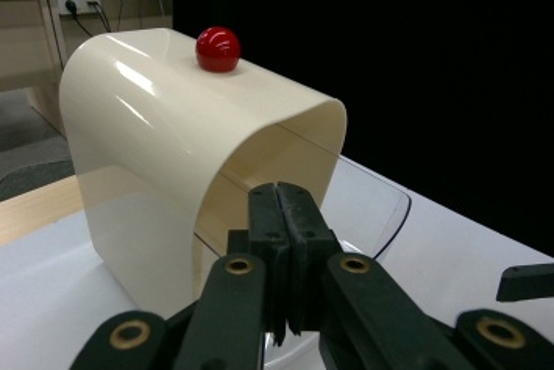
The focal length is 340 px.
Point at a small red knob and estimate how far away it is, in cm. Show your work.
Location: (217, 44)
Endpoints: (195, 49), (239, 49)
Apparent size = 239 − 195 = 44 px
Real size ≈ 2.4 cm
Distance from the camera = focal length × real size / apparent size = 340 × 2.4 / 44 = 18.5 cm
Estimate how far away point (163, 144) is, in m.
0.17
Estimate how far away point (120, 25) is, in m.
1.52
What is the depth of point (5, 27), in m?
1.28
